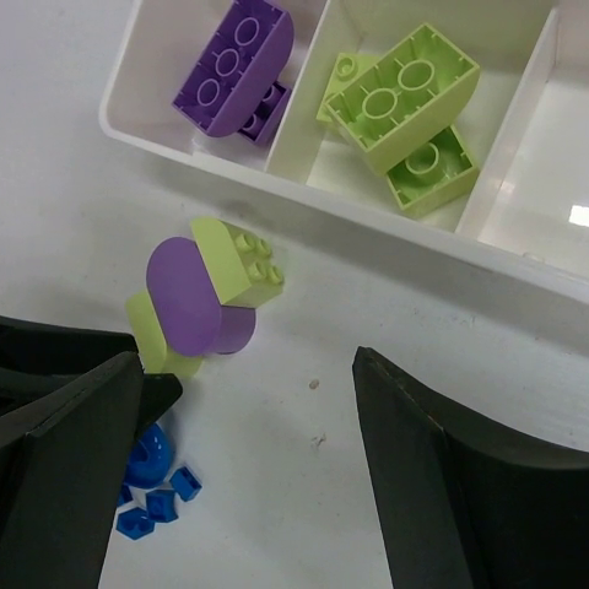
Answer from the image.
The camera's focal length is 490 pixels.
### in the photo, which way should the gripper shift sideways to get out of the way of the white tray seen at column 360, row 215?
left

### Across the image, toward the purple brick seen at column 234, row 59, which way does the white tray seen at column 360, row 215 need to go? Left or right?
left

### From what you can see on screen, is the white tray seen at column 360, row 215 up or down from the purple brick seen at column 234, row 59?
down

